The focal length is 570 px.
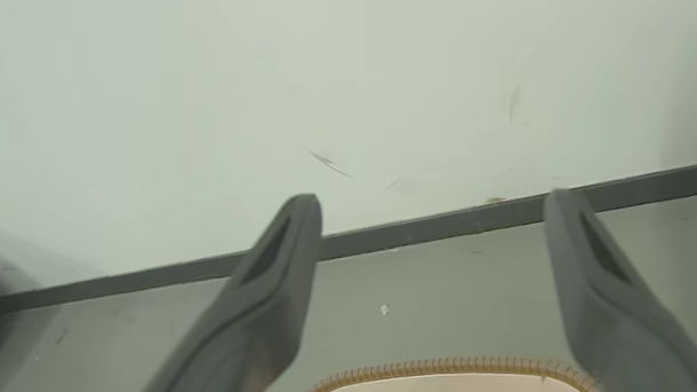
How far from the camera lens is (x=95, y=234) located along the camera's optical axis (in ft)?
3.20

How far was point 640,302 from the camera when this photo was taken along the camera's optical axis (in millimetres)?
76

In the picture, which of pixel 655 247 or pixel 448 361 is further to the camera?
pixel 655 247

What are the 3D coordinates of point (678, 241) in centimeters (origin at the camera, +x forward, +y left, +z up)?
(61.3, -37.7, -5.2)

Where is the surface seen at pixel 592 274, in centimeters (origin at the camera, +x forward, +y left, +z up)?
(8.1, -3.6, -1.2)

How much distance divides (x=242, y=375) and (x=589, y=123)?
2.000ft

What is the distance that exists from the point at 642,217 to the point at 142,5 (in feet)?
2.06

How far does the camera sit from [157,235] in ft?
3.08

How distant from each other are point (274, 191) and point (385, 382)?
0.38 metres

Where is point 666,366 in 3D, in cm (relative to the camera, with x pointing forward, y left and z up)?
(6.7, -4.0, -2.1)

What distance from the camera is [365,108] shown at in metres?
0.67

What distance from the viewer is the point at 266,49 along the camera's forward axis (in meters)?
0.64

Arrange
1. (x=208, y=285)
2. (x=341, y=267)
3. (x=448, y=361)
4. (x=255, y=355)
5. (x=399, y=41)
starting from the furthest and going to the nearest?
(x=208, y=285), (x=341, y=267), (x=399, y=41), (x=448, y=361), (x=255, y=355)

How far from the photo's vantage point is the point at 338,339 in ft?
2.46

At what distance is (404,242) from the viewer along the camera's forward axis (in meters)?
0.81

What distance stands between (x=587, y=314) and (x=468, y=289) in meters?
0.65

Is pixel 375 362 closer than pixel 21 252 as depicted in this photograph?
Yes

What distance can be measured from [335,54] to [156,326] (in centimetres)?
57.8

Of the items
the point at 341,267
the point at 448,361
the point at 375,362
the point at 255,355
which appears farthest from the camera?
the point at 341,267

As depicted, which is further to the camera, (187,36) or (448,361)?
(187,36)

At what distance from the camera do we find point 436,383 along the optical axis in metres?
0.48

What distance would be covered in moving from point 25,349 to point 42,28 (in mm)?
650

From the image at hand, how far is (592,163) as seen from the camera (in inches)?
25.38
